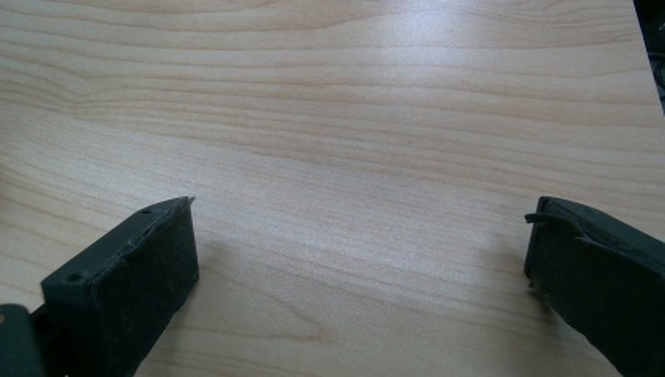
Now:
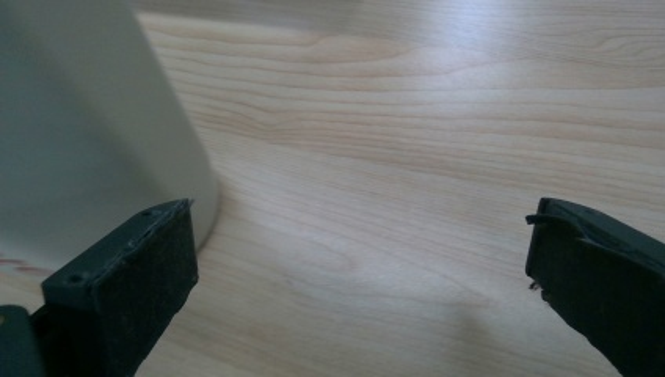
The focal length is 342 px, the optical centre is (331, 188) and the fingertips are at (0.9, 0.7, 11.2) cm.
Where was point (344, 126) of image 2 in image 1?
[179, 95]
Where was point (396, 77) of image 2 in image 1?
[257, 32]
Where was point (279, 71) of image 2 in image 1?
[111, 23]
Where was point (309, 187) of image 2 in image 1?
[117, 178]
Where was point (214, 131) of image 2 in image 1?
[3, 102]
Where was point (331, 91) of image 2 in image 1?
[173, 50]
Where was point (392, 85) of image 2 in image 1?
[251, 42]
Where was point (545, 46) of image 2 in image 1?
out of view
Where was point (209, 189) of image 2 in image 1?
out of view
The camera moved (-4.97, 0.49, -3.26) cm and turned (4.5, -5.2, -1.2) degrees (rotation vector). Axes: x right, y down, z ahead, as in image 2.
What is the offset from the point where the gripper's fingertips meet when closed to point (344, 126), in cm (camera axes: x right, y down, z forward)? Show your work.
In image 1: (179, 95)
Lens distortion: small
With the camera's turn undone = (179, 95) rotated by (-4.5, 5.2, 1.2) degrees = (219, 123)
Shift in x = 219 - 344 = -125 px
Pixels from centre = 219 - 331 = -112 px
Depth = (focal length * move right - pixels from centre * move ahead) / shift = (342 * (-4.97) - (-112) * (-3.26)) / (-125) = (-1699.74 - 365.12) / (-125) = -2064.86 / (-125) = 16.5 cm
Right of the camera = (x - centre x) * depth / focal length = (344 - 331) * 16.5 / 342 = 0.6 cm
Down from the camera = (y - centre y) * depth / focal length = (126 - 188) * 16.5 / 342 = -3.0 cm
From the fingertips = (right, down, depth) - fingertips = (0.6, -3.0, 16.5) - (0.9, 0.7, 11.2) = (-0.3, -3.7, 5.3) cm
Between the fingers? no
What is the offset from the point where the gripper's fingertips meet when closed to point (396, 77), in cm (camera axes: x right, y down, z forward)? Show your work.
In image 1: (257, 32)
Lens distortion: small
With the camera's turn undone = (257, 32) rotated by (-4.5, 5.2, 1.2) degrees = (294, 64)
Shift in x = 294 - 396 = -102 px
Pixels from centre = 294 - 331 = -37 px
Depth = (focal length * move right - pixels from centre * move ahead) / shift = (342 * (-4.97) - (-37) * (-3.26)) / (-102) = (-1699.74 - 120.62) / (-102) = -1820.36 / (-102) = 17.8 cm
Right of the camera = (x - centre x) * depth / focal length = (396 - 331) * 17.8 / 342 = 3.4 cm
Down from the camera = (y - centre y) * depth / focal length = (77 - 188) * 17.8 / 342 = -5.8 cm
From the fingertips = (right, down, depth) - fingertips = (3.4, -5.8, 17.8) - (0.9, 0.7, 11.2) = (2.5, -6.5, 6.6) cm
Between the fingers? no
